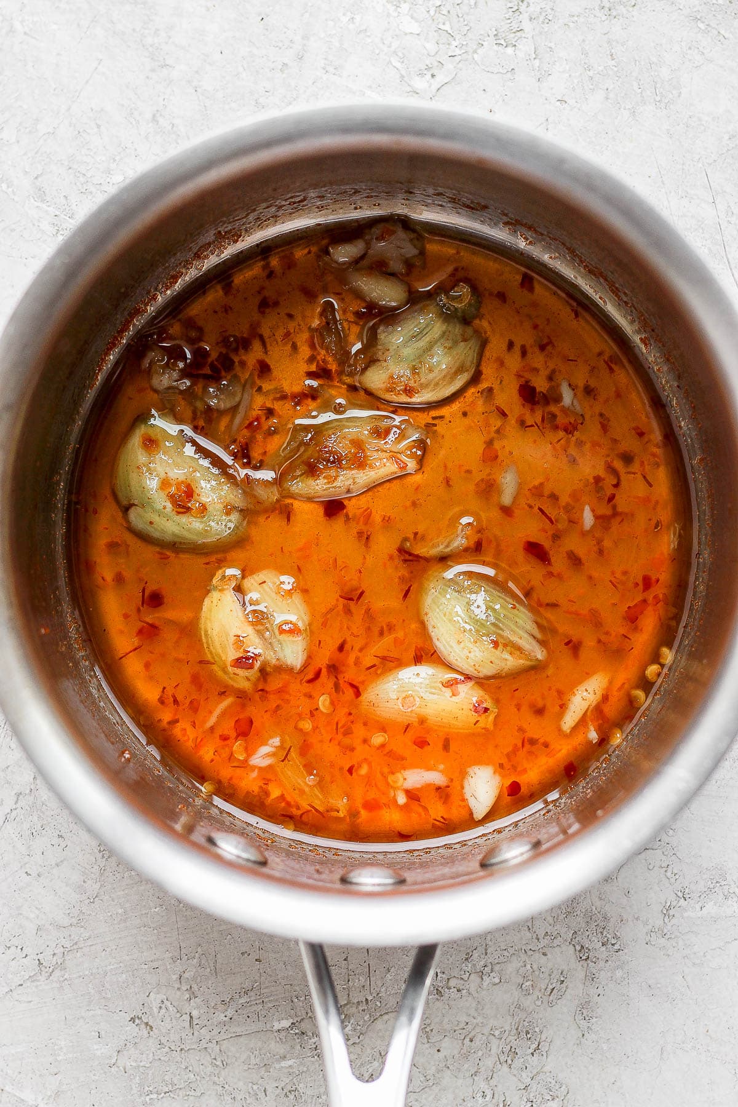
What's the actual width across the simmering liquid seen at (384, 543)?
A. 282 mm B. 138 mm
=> B.
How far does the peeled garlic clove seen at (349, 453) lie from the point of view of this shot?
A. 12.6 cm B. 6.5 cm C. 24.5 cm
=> C.
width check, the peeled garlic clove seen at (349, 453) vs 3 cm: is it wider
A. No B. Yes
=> A.
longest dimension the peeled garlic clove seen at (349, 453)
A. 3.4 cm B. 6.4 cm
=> A.
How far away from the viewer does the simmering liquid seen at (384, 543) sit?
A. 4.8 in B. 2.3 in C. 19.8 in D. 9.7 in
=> D.
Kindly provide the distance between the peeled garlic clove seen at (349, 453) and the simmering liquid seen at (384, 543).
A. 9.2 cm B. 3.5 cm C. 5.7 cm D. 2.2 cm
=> D.
